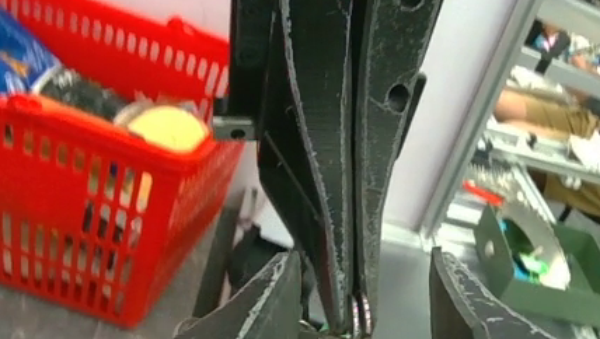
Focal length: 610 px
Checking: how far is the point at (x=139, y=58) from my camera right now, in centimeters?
81.2
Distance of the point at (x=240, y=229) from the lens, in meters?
0.841
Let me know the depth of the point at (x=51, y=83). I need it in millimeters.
727
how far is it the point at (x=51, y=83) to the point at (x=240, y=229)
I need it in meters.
0.293
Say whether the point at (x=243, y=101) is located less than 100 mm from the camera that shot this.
No
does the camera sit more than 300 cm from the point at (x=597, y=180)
No
